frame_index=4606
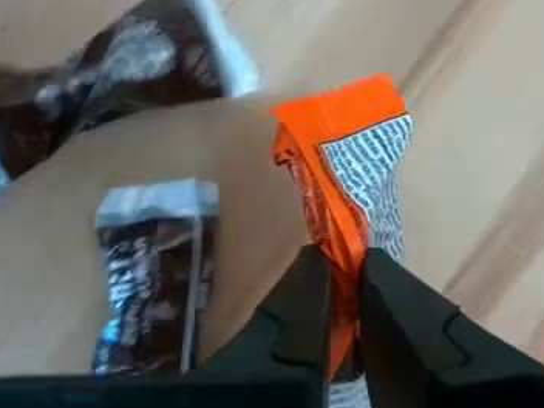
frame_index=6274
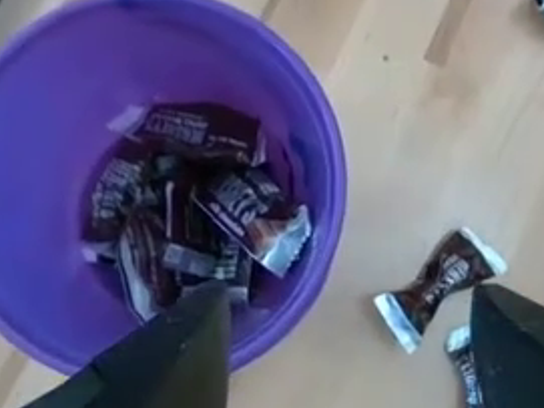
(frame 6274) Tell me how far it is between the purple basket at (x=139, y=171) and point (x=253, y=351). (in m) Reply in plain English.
0.134 meters or so.

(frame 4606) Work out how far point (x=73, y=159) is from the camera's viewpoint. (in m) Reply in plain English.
Estimated at 0.127 meters.

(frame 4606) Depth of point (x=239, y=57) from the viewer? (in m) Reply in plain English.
Roughly 0.126 meters from the viewpoint.

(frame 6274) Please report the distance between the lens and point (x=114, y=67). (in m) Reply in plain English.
It's about 0.293 meters away.

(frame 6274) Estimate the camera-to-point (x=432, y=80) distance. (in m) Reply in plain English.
0.362 meters, roughly.

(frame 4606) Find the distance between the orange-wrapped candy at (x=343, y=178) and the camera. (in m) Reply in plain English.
It's roughly 0.102 meters from the lens.

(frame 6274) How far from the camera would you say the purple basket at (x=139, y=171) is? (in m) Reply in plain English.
The camera is 0.329 meters from the purple basket at (x=139, y=171).

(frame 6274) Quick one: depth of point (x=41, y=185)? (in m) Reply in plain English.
Estimated at 0.306 meters.

